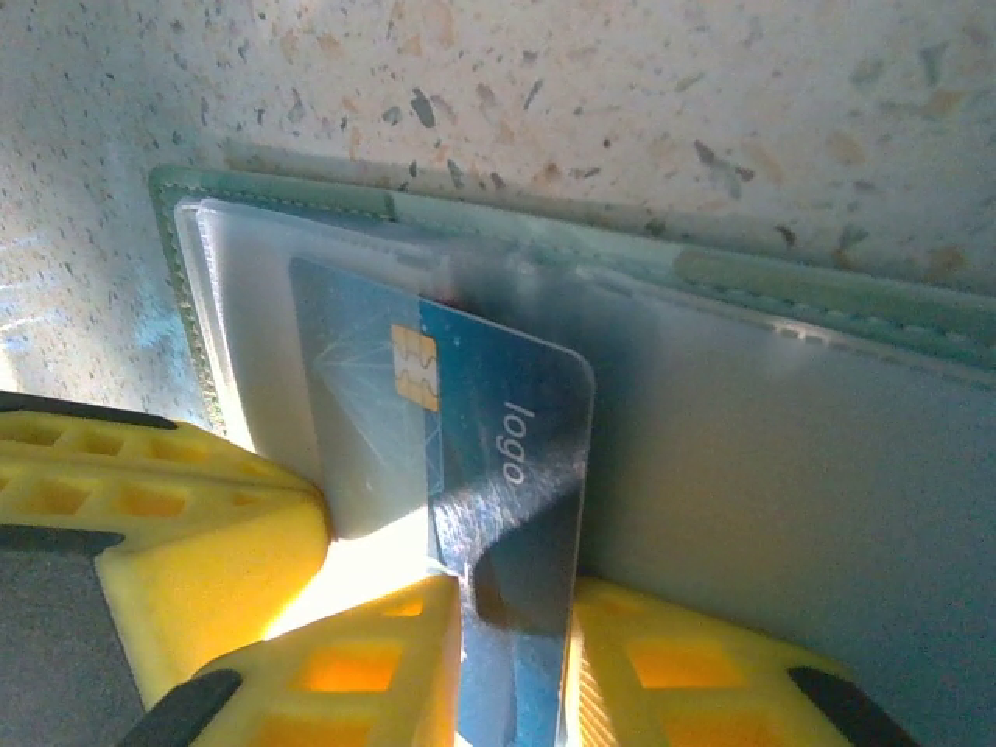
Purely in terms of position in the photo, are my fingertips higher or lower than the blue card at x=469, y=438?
Lower
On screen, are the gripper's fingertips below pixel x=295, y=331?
Yes
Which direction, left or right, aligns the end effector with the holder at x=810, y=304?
Right
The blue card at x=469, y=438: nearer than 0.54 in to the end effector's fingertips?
No
